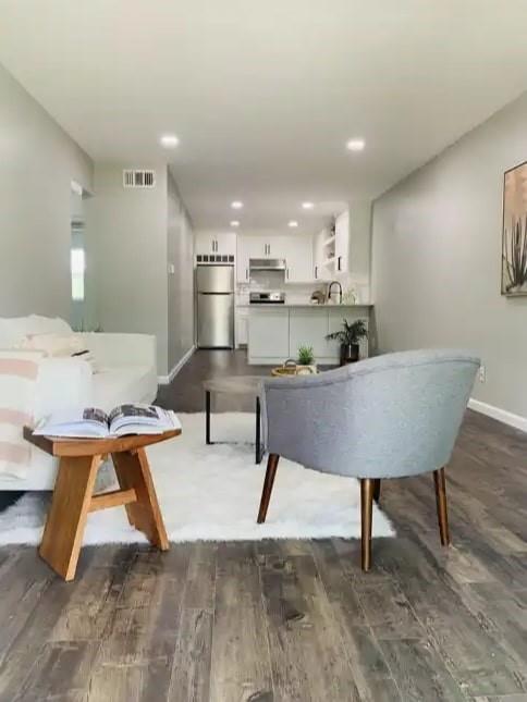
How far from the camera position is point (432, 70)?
3.51m

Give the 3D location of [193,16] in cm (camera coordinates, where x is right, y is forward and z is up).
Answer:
(-37, 290, 174)

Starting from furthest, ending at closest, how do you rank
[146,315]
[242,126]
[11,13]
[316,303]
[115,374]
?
[316,303] > [146,315] > [242,126] > [115,374] > [11,13]

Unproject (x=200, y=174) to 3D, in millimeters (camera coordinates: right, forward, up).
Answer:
(-701, 6246, 1974)

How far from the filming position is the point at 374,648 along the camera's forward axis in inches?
54.5

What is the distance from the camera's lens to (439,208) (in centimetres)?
541

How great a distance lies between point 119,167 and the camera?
591 centimetres

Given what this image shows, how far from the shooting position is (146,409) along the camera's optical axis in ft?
6.38

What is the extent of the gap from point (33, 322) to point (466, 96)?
3.33 m

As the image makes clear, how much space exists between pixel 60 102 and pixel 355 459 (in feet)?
11.9

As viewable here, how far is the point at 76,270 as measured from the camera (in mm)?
6164

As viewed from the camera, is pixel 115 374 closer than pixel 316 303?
Yes

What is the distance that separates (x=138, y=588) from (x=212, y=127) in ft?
12.7

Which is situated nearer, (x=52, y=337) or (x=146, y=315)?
(x=52, y=337)

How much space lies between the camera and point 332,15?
2.88 m

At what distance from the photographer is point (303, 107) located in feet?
13.6

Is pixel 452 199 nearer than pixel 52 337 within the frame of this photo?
No

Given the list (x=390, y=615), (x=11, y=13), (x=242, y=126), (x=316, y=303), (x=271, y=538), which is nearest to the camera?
(x=390, y=615)

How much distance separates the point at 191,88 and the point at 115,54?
0.61m

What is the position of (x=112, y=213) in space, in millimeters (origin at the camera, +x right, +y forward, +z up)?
(-1619, 5992, 1473)

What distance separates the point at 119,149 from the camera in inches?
210

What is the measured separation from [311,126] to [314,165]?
1276 mm

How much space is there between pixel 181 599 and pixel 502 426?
3.20m
